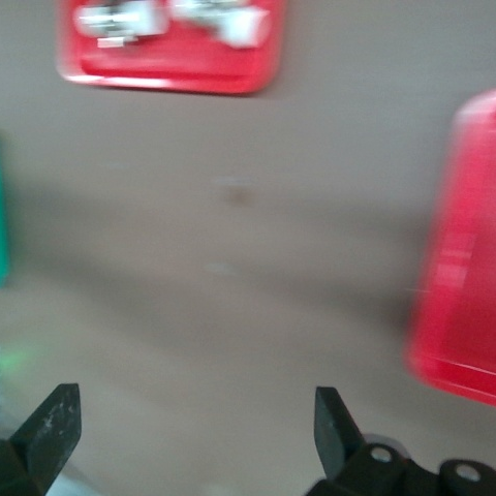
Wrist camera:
Along the tool axis, the red tray at (484,345) sits beyond the tool tip by 28.7 centimetres.
To bring the tool in line with the red tray at (484,345), nudge it right.
